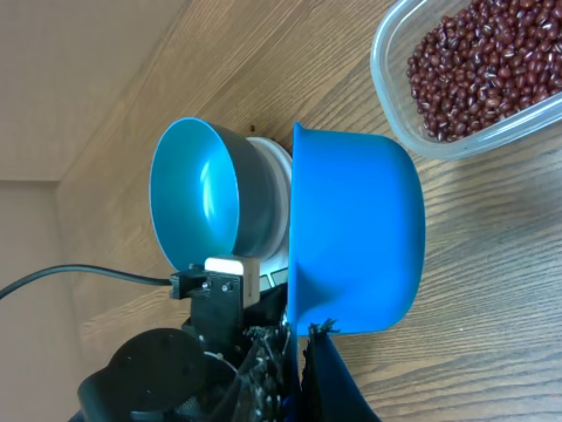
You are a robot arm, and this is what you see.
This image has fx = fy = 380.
When you look at this picture and think about how far things are from the camera, which would you say is nearer, the surface at (362, 389) or the bowl at (197, 189)? Closer: the surface at (362, 389)
When you look at this picture and think about how far things are from the camera, which would you say is nearer, the surface at (449, 401) or the surface at (530, 82)? Closer: the surface at (530, 82)
When you look at this picture and think about how far things are from the camera, which would you say is nearer, the surface at (88, 369) or the surface at (403, 103)? Closer: the surface at (403, 103)
When you look at this picture and think about how far things are from the camera, which would you say is nearer, the surface at (423, 387) or the surface at (539, 161)? Closer: the surface at (539, 161)
The surface at (530, 82) is how far from the bowl at (197, 189)? Roughly 361 mm in a straight line.
